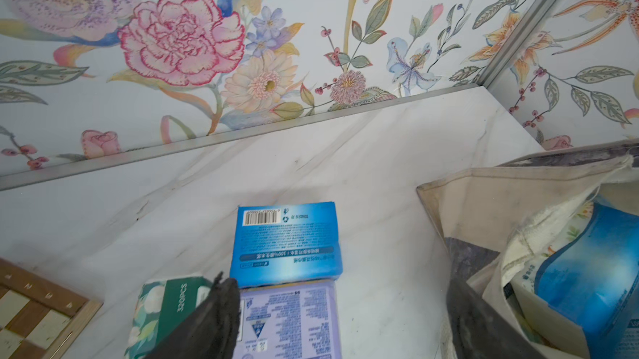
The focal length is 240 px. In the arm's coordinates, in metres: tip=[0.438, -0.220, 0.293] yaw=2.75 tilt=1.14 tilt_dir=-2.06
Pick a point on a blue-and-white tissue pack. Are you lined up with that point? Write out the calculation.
Blue-and-white tissue pack: pixel (580, 285)
Spot straight below the gripper: (305, 333)
Error right in the picture ≈ 0.251 m
Error up in the picture ≈ 0.030 m
Picture right, in the arm's axes = (cos(yaw), sin(yaw)) = (cos(2.75), sin(2.75)) = (-0.924, 0.382)
Picture up, in the arm's axes = (-sin(yaw), cos(yaw)) = (-0.382, -0.924)
Move = error right × picture right + error up × picture up = 0.251 × (-0.924, 0.382) + 0.030 × (-0.382, -0.924) = (-0.243, 0.068) m
New position = tip + move = (0.438, -0.220) + (-0.243, 0.068) = (0.195, -0.152) m
Length of the move = √((-0.243)² + 0.068²) = 0.252 m
Lined up (within 0.02 m)? 0.252 ≥ 0.02, so no
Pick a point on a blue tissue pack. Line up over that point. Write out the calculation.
Blue tissue pack: pixel (286, 237)
Spot straight below the gripper: (305, 333)
Error right in the picture ≈ -0.033 m
Error up in the picture ≈ 0.092 m
Picture right, in the arm's axes = (cos(yaw), sin(yaw)) = (cos(2.75), sin(2.75)) = (-0.924, 0.382)
Picture up, in the arm's axes = (-sin(yaw), cos(yaw)) = (-0.382, -0.924)
Move = error right × picture right + error up × picture up = -0.033 × (-0.924, 0.382) + 0.092 × (-0.382, -0.924) = (-0.005, -0.098) m
New position = tip + move = (0.438, -0.220) + (-0.005, -0.098) = (0.433, -0.318) m
Length of the move = √((-0.005)² + (-0.098)²) = 0.098 m
Lined up to begin with (within 0.02 m)? 0.098 ≥ 0.02, so no
